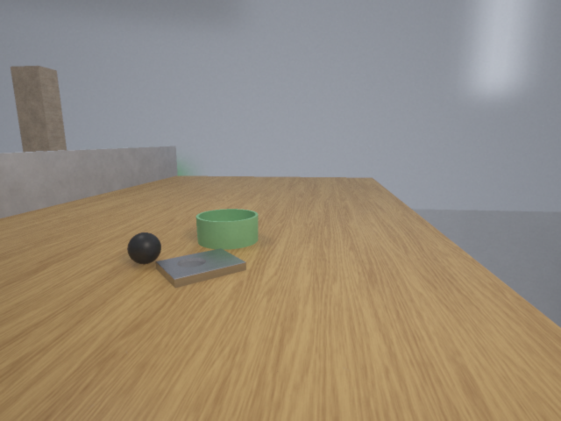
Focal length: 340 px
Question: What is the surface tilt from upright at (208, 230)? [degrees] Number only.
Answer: 1

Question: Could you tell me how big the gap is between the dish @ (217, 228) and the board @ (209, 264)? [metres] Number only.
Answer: 0.027

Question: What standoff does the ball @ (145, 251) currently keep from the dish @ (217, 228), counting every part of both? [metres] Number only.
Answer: 0.073

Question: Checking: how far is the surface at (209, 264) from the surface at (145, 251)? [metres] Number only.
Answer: 0.089

